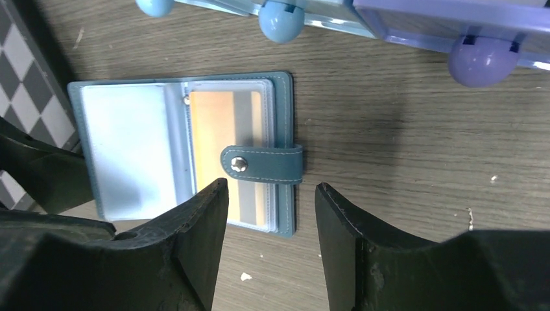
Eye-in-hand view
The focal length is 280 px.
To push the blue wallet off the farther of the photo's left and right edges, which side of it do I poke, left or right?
Left.
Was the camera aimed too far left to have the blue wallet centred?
No.
